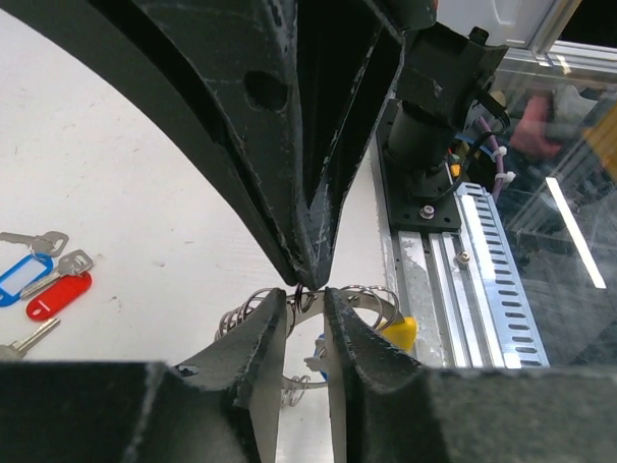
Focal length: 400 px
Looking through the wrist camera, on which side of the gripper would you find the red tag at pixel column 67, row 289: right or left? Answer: left
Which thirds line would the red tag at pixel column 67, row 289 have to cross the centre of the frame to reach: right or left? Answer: right
